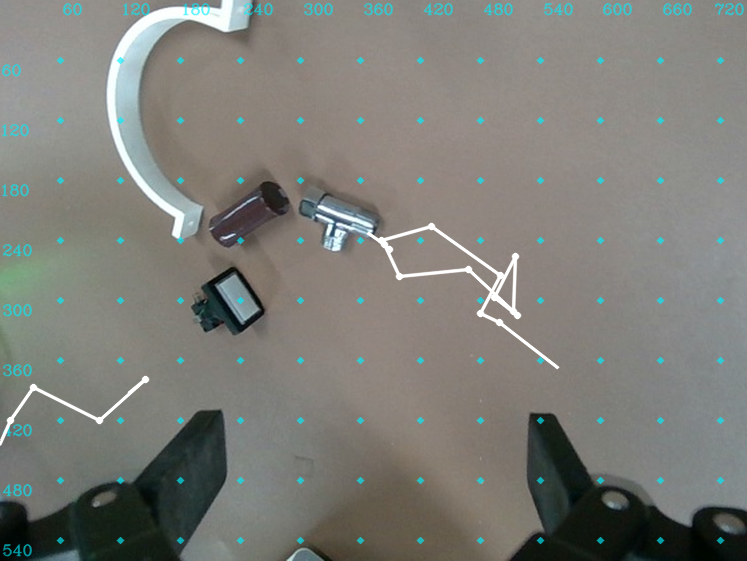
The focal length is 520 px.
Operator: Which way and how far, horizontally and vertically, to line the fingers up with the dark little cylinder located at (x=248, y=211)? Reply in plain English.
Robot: I'd say 113 mm left and 68 mm up.
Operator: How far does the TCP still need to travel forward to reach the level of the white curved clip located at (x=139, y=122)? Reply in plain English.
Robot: That'd be 276 mm.
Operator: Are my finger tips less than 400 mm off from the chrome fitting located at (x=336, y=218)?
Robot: yes
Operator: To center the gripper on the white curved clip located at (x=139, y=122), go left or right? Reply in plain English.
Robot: Left, I think.
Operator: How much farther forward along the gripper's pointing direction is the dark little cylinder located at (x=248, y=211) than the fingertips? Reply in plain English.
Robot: 239 mm in the pointing direction.
